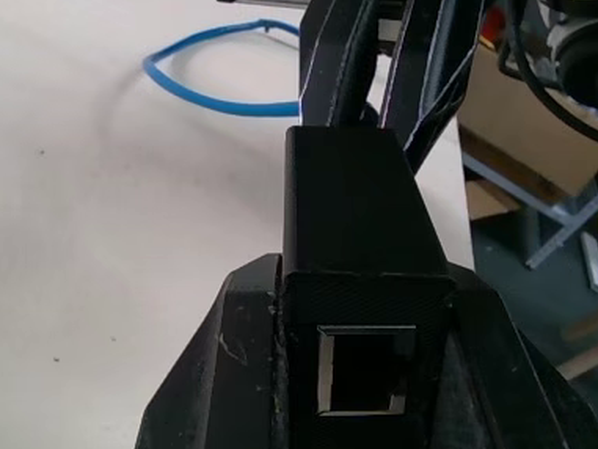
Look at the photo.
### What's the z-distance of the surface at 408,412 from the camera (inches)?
Depth: 3.1 in.

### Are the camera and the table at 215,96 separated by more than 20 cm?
yes

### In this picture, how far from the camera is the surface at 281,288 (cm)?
About 7.6 cm.

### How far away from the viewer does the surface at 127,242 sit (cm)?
I'd estimate 24.6 cm.

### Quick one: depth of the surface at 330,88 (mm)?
Close to 114 mm.

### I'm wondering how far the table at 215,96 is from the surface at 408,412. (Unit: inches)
I'd say 11.3 in.

